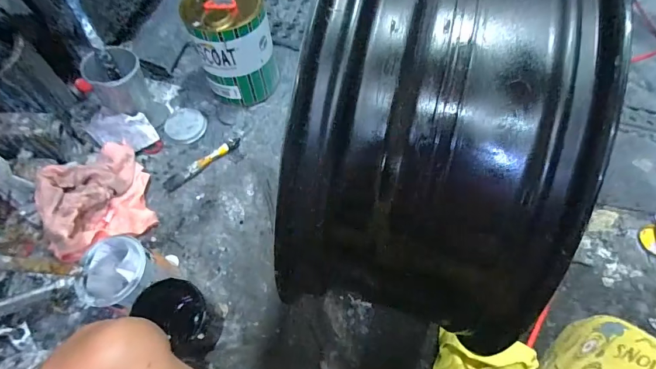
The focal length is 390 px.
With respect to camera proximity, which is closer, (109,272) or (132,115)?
(109,272)

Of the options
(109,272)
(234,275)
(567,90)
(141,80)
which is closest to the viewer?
(567,90)

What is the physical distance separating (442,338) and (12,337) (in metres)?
0.735

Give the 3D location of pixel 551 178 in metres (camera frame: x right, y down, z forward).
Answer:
(0.173, -0.004, 0.299)

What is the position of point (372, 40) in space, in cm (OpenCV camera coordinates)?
(3.8, -12.2, 32.8)

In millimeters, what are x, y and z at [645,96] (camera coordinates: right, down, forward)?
(746, -206, 907)

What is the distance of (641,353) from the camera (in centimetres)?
36.5

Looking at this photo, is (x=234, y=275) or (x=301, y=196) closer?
(x=301, y=196)

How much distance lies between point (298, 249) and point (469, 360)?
429mm

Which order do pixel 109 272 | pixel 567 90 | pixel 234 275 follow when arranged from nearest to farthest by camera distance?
pixel 567 90 < pixel 109 272 < pixel 234 275

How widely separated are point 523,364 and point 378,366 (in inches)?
8.82

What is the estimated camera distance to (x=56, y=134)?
29.14 inches

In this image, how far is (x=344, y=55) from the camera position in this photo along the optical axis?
0.319m

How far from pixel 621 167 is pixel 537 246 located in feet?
2.291

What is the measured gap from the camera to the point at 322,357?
2.155ft

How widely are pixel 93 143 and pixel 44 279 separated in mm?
291

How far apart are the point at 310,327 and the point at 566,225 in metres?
0.484

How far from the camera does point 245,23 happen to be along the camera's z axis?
28.57 inches

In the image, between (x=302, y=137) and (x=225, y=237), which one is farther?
(x=225, y=237)

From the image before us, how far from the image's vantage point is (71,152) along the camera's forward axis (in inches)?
31.66

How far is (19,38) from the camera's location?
711mm

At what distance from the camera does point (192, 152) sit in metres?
0.846

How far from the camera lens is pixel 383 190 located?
0.350 meters
